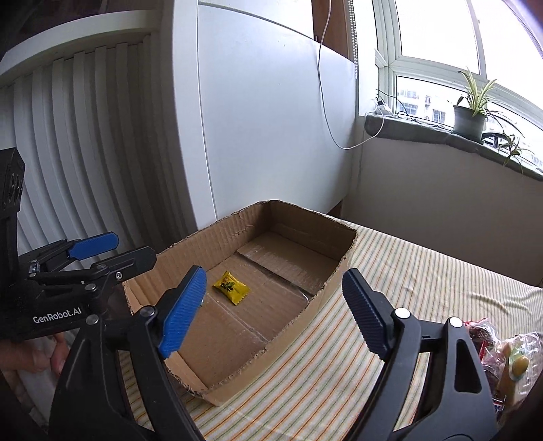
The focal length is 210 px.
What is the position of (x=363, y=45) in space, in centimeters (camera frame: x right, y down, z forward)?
(35.7, -66.0, 55.8)

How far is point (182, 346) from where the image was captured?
174 mm

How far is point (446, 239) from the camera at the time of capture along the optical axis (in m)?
0.563

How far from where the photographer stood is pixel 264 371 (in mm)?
158

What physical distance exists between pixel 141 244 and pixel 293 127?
38.0 centimetres

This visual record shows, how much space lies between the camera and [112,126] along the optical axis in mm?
238

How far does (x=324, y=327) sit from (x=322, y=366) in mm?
48

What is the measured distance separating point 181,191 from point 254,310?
7.04 inches

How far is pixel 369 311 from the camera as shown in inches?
2.78

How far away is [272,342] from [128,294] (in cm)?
15.5

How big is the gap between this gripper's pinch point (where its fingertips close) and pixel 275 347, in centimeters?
7.2

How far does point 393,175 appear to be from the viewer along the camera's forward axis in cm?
64.1

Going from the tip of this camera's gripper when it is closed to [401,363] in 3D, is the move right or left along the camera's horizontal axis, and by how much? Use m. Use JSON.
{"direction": "right", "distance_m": 0.037}

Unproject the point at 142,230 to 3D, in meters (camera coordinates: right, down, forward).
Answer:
(-0.245, 0.030, 0.338)

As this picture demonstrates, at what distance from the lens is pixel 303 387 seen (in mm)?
142

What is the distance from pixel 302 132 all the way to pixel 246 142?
0.171 metres

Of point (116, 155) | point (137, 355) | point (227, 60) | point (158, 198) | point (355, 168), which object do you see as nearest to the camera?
point (137, 355)

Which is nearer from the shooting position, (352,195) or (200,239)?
(200,239)

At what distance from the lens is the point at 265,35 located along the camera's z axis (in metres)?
0.254

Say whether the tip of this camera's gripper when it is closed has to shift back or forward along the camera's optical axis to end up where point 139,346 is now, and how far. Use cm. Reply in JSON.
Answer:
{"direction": "back", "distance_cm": 8.0}

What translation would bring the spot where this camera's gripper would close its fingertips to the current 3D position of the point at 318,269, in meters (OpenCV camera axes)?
(0.062, 0.039, 0.147)

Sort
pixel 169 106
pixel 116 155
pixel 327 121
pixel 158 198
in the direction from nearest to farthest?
pixel 169 106
pixel 116 155
pixel 158 198
pixel 327 121

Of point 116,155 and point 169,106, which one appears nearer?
point 169,106

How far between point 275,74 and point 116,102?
10.76 inches

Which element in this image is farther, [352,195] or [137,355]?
[352,195]

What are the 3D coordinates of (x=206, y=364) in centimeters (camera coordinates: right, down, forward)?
(-6.5, 14.8, 16.0)

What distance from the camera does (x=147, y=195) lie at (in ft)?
1.074
